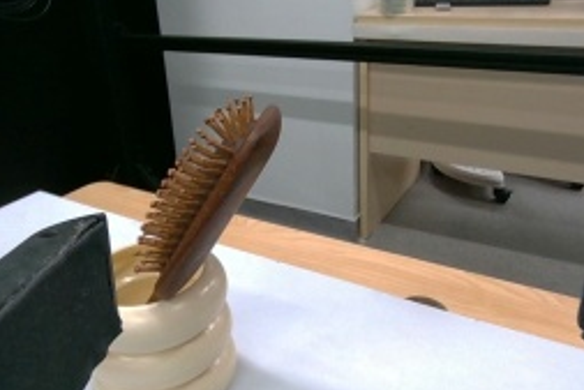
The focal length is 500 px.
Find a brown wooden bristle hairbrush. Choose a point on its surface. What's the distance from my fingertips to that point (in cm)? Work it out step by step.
Where the fingertips would meet: at (340, 238), depth ≈ 11.2 cm
Brown wooden bristle hairbrush: at (211, 176), depth ≈ 26.2 cm
Ahead = object depth - fingertip depth = 26.2 - 11.2 = 15.0 cm
Right of the fingertips ≈ -5.5 cm
Down from the fingertips ≈ -2.1 cm
Straight-line distance = √(ahead² + right² + down²) = √(15.0² + (-5.5)² + (-2.1)²) = 16.1 cm
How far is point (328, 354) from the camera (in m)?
0.399
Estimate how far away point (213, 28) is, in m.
1.633
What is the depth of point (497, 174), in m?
1.877
